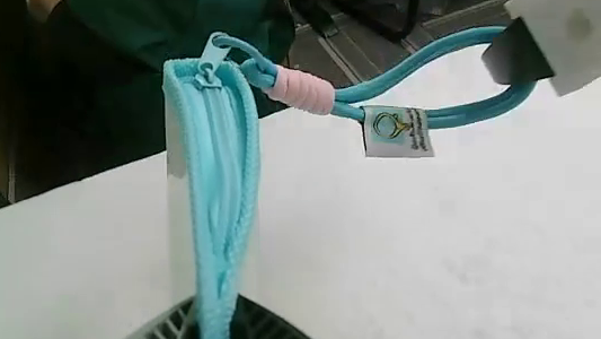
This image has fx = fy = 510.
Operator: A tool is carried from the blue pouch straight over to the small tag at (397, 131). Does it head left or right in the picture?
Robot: right
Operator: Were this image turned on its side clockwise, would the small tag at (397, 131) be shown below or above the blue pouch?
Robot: below
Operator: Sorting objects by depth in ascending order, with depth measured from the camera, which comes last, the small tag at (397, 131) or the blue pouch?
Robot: the small tag
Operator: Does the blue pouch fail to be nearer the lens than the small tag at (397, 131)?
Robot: no
